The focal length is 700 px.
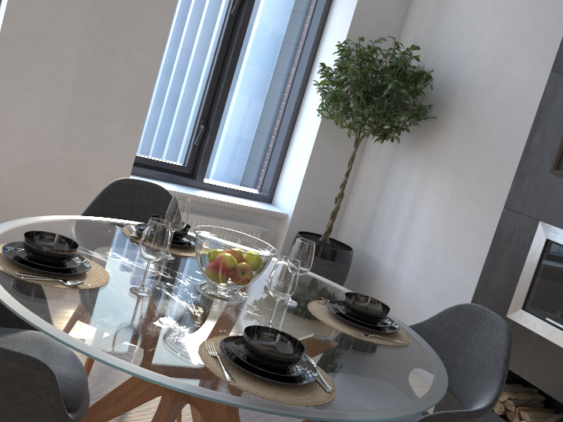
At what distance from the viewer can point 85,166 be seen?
4.41 metres

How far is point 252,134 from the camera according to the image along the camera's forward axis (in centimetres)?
542

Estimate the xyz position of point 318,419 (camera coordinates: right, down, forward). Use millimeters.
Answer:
(82, 464, 1589)

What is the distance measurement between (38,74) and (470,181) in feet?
8.97

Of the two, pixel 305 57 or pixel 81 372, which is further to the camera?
pixel 305 57

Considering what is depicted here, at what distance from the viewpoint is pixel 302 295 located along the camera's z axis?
2526mm

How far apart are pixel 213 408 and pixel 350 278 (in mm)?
3087

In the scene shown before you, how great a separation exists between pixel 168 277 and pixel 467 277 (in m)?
2.53

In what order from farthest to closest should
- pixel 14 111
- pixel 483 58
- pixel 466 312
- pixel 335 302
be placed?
pixel 483 58 > pixel 14 111 > pixel 466 312 > pixel 335 302

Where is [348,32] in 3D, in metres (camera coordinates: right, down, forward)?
(0.49, -1.29, 5.03)

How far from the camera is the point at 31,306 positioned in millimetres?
1683

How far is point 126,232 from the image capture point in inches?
104

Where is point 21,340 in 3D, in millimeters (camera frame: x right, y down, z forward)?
(-807, 403, 2140)

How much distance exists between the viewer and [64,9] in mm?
4080

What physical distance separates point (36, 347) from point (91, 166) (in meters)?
2.45

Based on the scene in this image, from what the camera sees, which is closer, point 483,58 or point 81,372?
point 81,372

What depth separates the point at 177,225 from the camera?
2429 mm

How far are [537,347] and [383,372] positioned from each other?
5.60ft

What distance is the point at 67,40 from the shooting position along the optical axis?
13.6 feet

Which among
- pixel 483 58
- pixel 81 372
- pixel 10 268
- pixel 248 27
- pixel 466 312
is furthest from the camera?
pixel 248 27

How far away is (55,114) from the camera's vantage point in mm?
4229

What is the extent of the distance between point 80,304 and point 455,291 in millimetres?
3021
